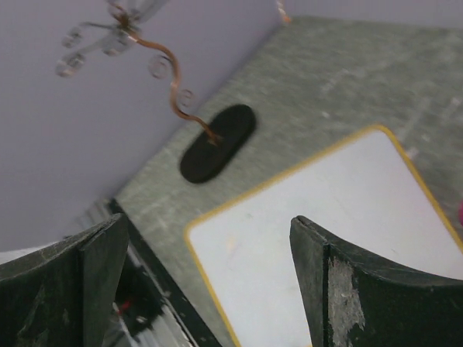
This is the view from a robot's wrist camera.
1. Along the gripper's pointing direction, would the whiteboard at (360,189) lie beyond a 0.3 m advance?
no
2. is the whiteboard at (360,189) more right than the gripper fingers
yes
